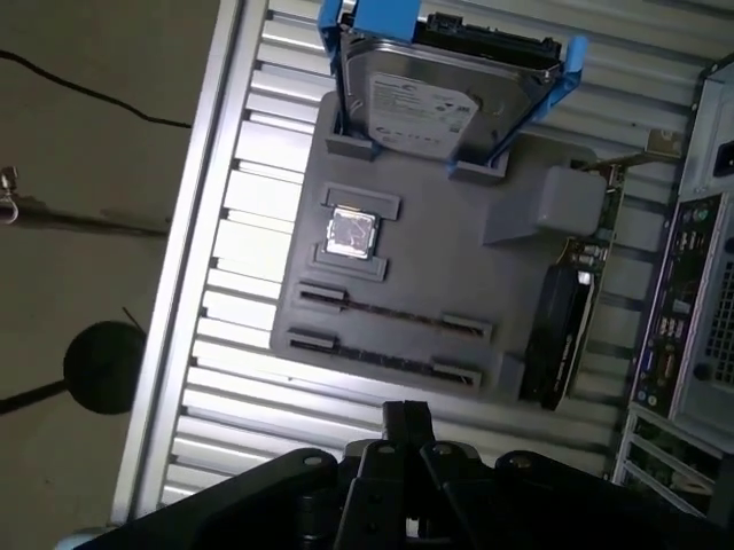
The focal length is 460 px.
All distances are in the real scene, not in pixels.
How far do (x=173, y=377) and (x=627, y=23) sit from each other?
45.0 centimetres

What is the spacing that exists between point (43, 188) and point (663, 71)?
136.1 cm

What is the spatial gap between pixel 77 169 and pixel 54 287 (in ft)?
1.031

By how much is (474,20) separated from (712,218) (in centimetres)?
22.5

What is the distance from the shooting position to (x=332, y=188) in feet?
1.108

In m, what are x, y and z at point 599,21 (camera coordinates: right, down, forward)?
(0.181, -0.202, 0.350)

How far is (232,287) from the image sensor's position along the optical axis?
1.163ft

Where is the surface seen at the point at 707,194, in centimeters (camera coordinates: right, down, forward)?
(23.8, -6.0, 31.5)

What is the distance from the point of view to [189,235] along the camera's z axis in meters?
0.355

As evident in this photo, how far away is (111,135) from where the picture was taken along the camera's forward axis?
1.169m

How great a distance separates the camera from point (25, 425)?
3.882 feet

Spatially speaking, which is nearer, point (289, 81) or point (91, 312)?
point (289, 81)

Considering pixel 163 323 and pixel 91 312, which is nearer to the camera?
pixel 163 323

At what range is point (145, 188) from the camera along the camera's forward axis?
1167 millimetres

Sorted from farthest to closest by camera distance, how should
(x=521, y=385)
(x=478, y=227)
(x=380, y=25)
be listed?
1. (x=478, y=227)
2. (x=521, y=385)
3. (x=380, y=25)

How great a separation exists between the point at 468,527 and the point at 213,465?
0.328 meters

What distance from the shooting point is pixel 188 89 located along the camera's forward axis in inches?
45.74

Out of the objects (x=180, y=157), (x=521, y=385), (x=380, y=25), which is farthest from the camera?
(x=180, y=157)

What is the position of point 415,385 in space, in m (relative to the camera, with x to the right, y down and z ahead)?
(0.037, 0.082, 0.350)

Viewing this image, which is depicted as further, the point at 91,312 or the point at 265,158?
the point at 91,312

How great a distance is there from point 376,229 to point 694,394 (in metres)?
0.235

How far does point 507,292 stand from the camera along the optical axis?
0.346 meters

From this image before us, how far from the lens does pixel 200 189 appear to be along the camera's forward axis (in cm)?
35.4
